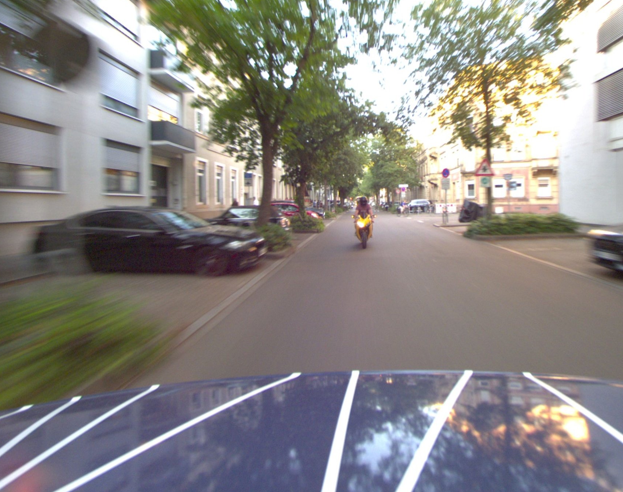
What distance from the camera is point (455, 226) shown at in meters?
18.5

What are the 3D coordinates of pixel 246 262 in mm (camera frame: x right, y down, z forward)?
(-1271, 304, 7207)

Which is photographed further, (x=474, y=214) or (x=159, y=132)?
(x=474, y=214)

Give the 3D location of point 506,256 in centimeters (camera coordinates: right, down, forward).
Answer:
(572, 34, 918)

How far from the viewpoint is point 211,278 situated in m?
7.81

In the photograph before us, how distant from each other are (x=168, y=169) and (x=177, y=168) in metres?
0.38

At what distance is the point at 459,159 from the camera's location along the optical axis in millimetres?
33236

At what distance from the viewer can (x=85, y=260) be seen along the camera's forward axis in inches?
294

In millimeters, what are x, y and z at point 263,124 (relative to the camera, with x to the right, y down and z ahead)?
(-1398, -3684, 10063)

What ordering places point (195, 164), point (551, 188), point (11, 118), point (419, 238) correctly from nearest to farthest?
point (11, 118)
point (419, 238)
point (195, 164)
point (551, 188)

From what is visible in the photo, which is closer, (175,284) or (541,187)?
(175,284)

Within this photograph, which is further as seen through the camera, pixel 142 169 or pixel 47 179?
pixel 142 169

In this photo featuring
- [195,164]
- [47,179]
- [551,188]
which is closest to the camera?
[47,179]

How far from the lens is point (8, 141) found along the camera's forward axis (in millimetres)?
9259

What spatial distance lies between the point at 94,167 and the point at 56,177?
32.8 ft

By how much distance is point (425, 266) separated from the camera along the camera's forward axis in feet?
26.2

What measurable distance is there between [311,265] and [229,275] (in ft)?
7.80

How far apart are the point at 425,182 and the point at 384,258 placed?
47130 millimetres

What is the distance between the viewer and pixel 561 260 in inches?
327

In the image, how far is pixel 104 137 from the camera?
478 inches

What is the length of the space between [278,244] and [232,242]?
244 centimetres

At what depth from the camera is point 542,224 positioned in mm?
12160

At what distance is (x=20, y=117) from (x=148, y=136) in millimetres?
5209
